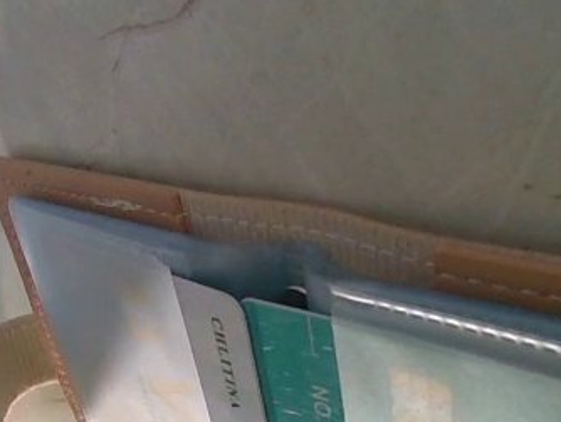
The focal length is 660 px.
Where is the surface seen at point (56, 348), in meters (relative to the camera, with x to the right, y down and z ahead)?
(-0.052, 0.032, 0.146)

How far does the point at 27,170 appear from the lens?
130 mm

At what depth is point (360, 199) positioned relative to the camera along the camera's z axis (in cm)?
8.9

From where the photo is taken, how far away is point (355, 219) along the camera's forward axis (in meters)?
0.089

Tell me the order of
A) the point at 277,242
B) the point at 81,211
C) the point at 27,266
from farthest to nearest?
the point at 27,266 → the point at 81,211 → the point at 277,242

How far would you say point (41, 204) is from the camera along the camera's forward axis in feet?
0.407

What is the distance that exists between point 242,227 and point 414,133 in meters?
0.031

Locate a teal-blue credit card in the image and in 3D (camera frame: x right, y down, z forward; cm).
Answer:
(306, 404), at (0.4, 2.8, 9.5)

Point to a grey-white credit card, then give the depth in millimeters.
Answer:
[225,395], 106 millimeters

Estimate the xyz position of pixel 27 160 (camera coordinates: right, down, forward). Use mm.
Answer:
(-52, -10, 134)

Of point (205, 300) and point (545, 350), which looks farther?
point (205, 300)

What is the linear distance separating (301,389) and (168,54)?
0.172 feet

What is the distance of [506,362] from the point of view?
72mm

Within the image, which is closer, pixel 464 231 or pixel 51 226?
pixel 464 231

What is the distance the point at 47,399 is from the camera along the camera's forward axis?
7.23 inches

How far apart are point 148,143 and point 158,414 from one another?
0.053 m

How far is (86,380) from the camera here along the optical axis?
0.462 ft

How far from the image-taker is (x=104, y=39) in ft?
0.346
